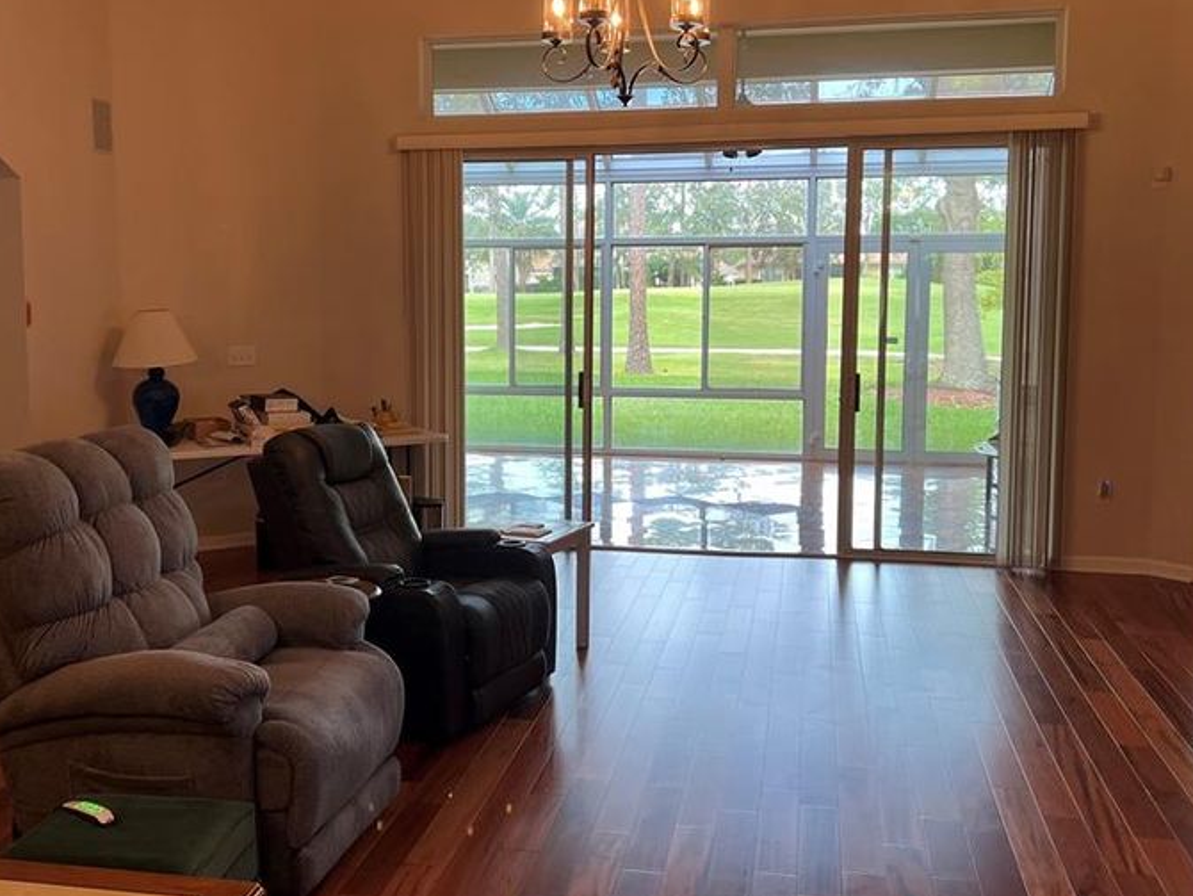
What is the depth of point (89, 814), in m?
2.456
